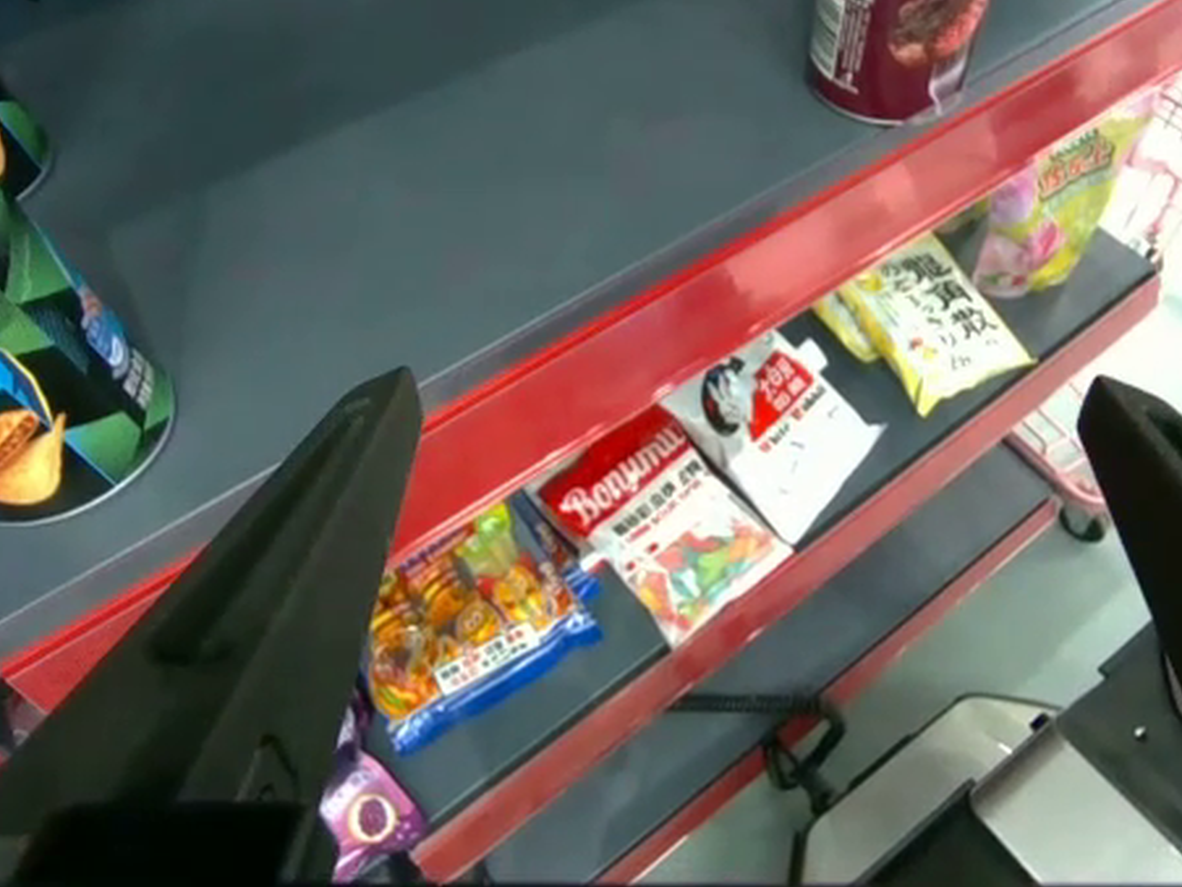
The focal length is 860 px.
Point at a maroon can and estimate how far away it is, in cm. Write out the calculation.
Pixel: (898, 3)
Edge pixels: (811, 40), (971, 40)
Size in pixels = 971 − 811 = 160 px
Actual size ≈ 6.1 cm
Distance from the camera = focal length × actual size ÷ size in pixels = 860 × 6.1 ÷ 160 = 32.8 cm
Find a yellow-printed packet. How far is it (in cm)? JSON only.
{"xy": [934, 325], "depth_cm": 80.3}
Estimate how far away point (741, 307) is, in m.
0.32
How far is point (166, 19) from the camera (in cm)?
39.4
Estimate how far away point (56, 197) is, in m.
0.33
